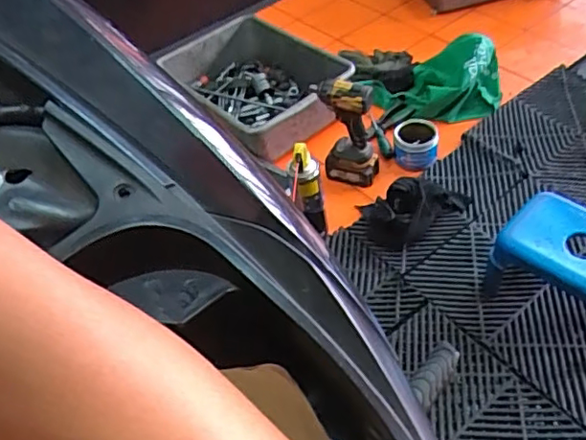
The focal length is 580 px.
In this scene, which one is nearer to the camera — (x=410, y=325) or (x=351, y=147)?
(x=410, y=325)

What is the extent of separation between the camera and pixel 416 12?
6.193ft

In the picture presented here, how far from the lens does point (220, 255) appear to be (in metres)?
0.292

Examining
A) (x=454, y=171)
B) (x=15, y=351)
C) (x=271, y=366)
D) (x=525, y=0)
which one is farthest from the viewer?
(x=525, y=0)

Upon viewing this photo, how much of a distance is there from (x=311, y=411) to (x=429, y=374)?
12.33 inches

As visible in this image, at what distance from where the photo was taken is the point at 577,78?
1.520 metres

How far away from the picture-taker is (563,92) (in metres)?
1.424

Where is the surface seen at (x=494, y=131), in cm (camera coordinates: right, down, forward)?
(49.9, -21.8, 139.6)

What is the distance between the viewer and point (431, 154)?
52.27 inches

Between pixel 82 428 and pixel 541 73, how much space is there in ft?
5.376

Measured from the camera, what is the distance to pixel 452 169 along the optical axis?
1.348m

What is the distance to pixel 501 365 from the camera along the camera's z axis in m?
0.997

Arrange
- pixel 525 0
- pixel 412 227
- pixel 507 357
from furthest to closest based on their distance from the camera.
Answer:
pixel 525 0 > pixel 412 227 > pixel 507 357

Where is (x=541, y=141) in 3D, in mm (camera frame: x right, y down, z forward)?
(611, -193, 1378)

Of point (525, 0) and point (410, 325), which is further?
point (525, 0)

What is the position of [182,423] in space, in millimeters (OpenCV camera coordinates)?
(-39, 72, 211)

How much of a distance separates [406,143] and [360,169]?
130 mm

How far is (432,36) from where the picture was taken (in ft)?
5.865

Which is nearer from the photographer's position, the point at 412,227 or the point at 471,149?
the point at 412,227

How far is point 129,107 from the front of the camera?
34.1 cm

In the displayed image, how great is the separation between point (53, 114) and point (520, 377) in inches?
35.25

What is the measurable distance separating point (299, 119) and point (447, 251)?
1.576ft

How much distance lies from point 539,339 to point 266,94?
94.1cm
